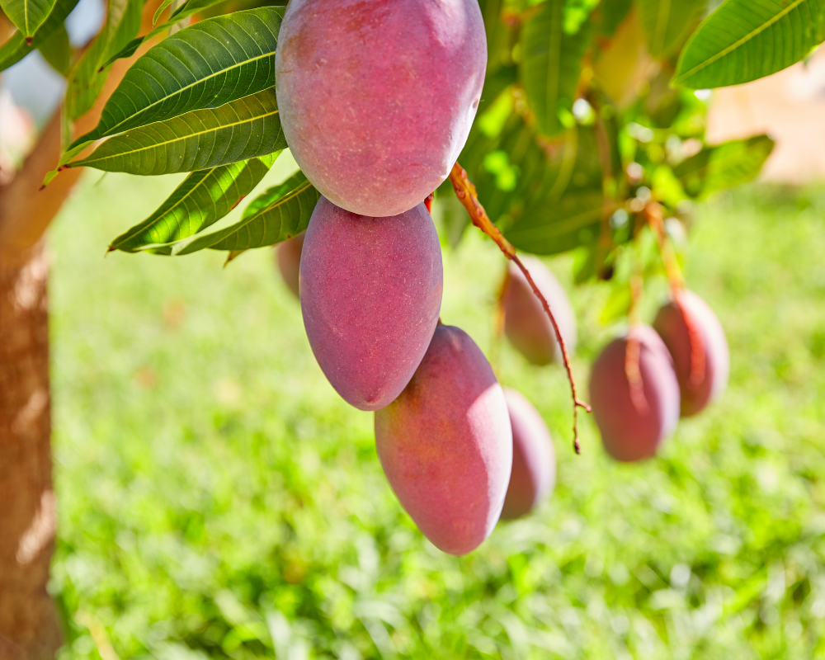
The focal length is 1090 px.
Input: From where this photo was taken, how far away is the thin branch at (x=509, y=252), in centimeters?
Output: 54.8 centimeters
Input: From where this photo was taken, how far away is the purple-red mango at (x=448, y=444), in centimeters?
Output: 61.1 centimeters
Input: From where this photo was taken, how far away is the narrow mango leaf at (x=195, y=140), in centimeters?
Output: 50.7 centimeters
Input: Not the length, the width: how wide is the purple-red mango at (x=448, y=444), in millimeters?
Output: 77 millimeters
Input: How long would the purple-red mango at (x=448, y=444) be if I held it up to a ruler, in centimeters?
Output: 12.9 centimeters
